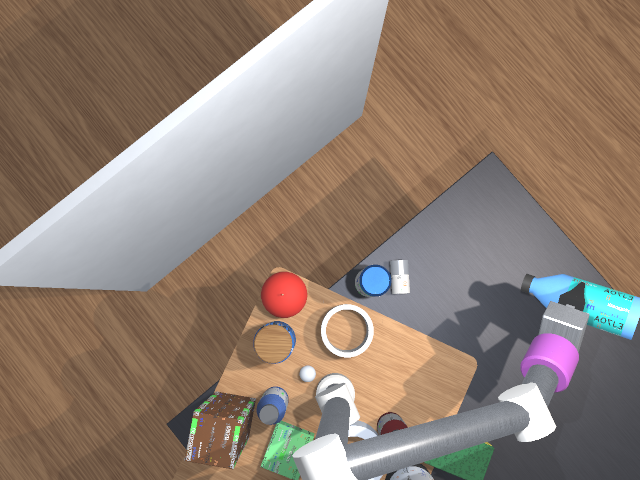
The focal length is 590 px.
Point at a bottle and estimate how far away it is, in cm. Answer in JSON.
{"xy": [272, 405], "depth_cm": 95.2}
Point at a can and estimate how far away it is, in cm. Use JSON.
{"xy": [373, 281], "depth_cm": 97.4}
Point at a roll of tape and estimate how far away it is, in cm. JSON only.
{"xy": [362, 345], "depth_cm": 105.7}
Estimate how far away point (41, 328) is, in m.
1.706
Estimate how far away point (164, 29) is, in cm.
179.4
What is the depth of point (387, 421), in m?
1.018
